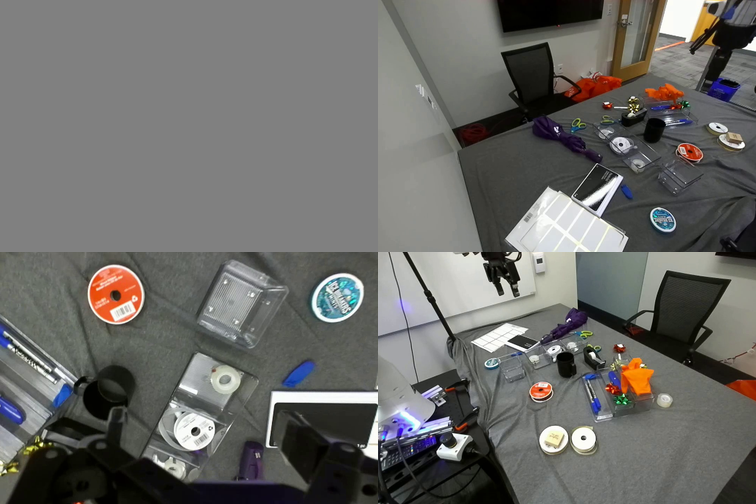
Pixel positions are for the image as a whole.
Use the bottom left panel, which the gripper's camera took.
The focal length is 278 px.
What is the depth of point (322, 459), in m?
0.100
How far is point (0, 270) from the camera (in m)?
0.518
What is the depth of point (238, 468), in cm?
63.2
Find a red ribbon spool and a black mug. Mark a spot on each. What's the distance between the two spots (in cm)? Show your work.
Red ribbon spool: pixel (104, 292), depth ≈ 50.0 cm
Black mug: pixel (121, 378), depth ≈ 50.8 cm
Gap across the image ≈ 15.8 cm
Depth gap = 50.8 − 50.0 = 0.8 cm
Total distance = √(gap across the image² + depth gap²) = √(15.8² + 0.8²) = 15.8 cm
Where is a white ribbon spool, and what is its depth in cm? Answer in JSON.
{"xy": [185, 428], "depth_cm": 57.5}
